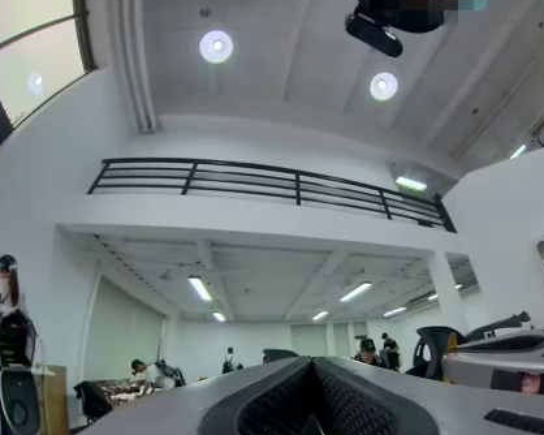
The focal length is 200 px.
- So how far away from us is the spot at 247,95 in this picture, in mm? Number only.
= 4061
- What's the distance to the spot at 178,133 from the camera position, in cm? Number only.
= 352.2
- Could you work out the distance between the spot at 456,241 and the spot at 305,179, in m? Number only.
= 2.779
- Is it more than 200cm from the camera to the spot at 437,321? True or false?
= true
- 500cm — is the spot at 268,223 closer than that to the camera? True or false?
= true
